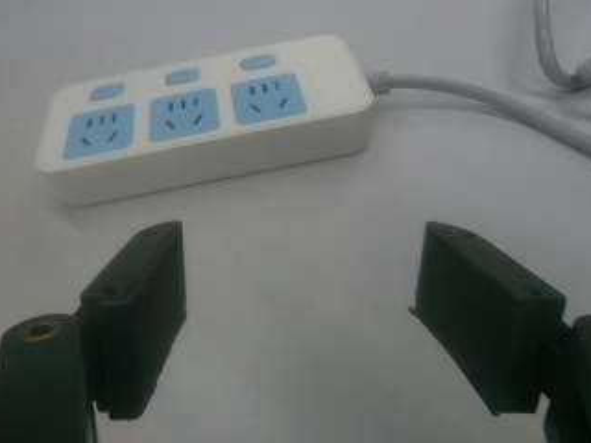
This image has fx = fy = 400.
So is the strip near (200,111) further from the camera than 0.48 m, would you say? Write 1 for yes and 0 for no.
0
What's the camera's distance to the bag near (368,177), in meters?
bag not visible
